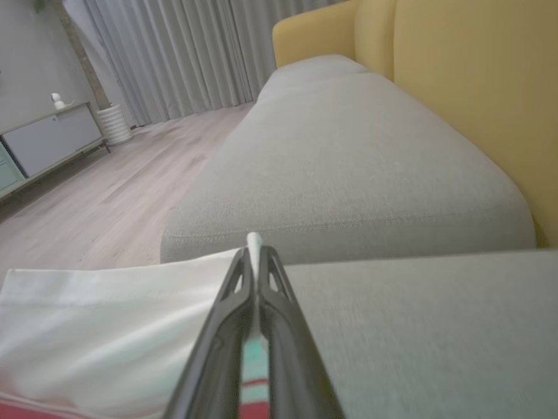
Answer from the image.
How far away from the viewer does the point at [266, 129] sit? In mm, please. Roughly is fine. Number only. 754
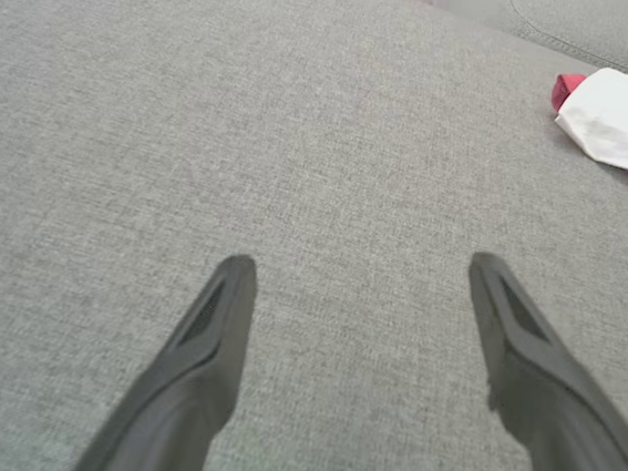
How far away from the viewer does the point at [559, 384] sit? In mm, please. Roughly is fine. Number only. 73
